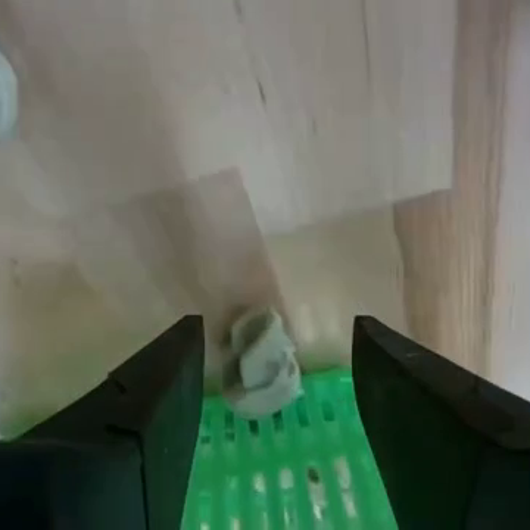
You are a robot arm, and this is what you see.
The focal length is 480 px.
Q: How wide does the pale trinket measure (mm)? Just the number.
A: 20
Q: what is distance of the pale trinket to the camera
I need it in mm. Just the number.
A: 129
